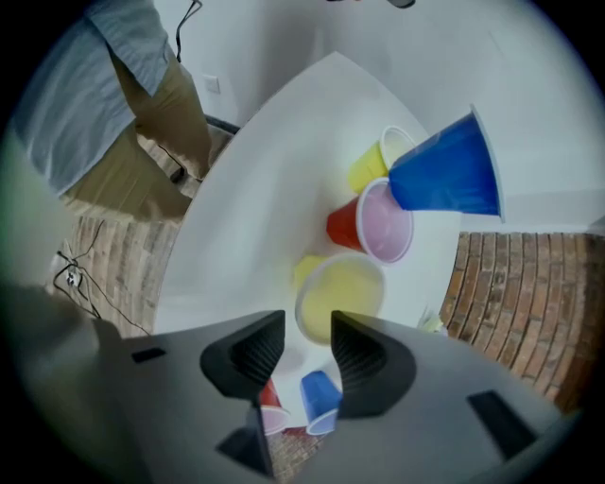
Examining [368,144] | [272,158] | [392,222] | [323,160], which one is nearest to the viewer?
[392,222]

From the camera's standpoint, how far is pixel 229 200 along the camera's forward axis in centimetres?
13.2

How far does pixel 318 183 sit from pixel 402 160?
0.096m

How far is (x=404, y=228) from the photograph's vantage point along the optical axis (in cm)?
12.1

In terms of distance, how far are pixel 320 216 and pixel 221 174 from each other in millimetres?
120

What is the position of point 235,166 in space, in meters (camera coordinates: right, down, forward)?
(-0.078, -0.078, 0.130)

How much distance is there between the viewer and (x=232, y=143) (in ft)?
0.413

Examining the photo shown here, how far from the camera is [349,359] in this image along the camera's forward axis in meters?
0.073

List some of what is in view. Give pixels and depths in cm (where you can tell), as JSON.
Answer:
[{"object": "red cup", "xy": [354, 227], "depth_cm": 10.5}, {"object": "yellow cup", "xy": [340, 297]}]

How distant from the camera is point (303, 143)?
0.154 metres

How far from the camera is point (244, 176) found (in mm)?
135

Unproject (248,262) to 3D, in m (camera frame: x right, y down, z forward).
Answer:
(-0.065, 0.023, 0.143)

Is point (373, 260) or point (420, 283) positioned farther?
point (420, 283)

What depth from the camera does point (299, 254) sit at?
0.533 feet

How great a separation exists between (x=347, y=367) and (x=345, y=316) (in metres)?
0.036

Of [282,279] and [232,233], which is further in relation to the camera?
[282,279]

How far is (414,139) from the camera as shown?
0.237m

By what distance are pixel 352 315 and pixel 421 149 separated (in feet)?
0.410
